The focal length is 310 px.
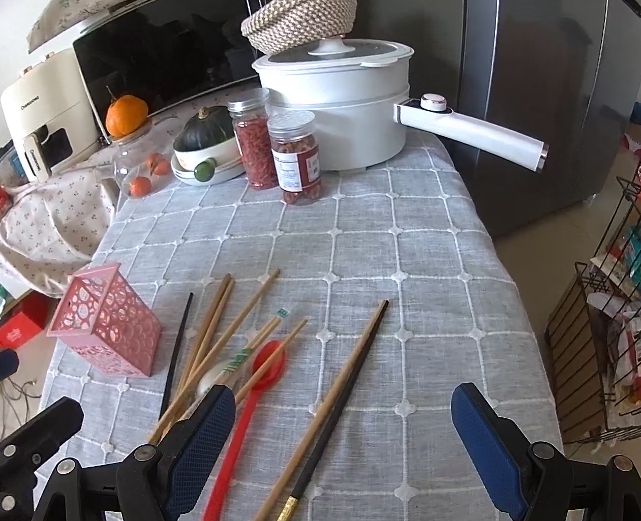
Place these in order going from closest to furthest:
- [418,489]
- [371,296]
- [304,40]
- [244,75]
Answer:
[418,489]
[371,296]
[304,40]
[244,75]

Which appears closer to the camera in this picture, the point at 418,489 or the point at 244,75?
the point at 418,489

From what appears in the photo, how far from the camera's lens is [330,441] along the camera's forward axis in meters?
0.213

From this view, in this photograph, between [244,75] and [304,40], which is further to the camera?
[244,75]

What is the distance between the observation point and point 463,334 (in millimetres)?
260

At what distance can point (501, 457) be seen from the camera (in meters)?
0.059

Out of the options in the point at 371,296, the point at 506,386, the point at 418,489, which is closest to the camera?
the point at 418,489

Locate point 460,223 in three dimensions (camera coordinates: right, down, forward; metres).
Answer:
(0.170, -0.049, 0.356)

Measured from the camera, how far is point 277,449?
21.4cm

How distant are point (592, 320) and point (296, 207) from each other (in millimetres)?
477

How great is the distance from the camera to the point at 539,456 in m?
0.054

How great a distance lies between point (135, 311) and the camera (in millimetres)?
271

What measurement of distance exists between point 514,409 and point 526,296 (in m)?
0.522

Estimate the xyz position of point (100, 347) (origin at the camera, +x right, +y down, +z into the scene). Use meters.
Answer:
(-0.201, 0.069, 0.224)

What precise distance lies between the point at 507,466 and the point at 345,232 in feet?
1.074

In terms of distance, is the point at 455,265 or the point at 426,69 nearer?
the point at 455,265

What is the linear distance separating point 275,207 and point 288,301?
161 millimetres

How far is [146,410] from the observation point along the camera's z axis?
0.247 metres

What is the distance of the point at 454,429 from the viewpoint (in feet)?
0.665

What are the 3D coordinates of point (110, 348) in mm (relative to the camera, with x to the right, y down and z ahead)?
(-189, 70, 225)

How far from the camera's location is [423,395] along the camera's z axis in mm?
228

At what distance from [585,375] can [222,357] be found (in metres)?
0.509

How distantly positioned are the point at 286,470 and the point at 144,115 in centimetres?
55.6
